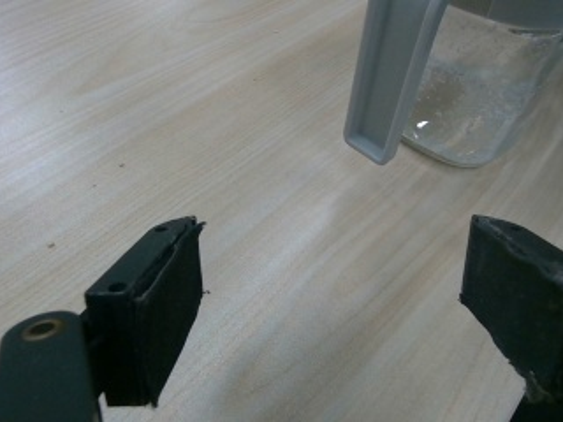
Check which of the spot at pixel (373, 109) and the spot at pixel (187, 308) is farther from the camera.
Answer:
The spot at pixel (373, 109).
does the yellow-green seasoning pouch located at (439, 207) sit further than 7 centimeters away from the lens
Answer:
I don't see any yellow-green seasoning pouch in this image.
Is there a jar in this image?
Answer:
Yes.
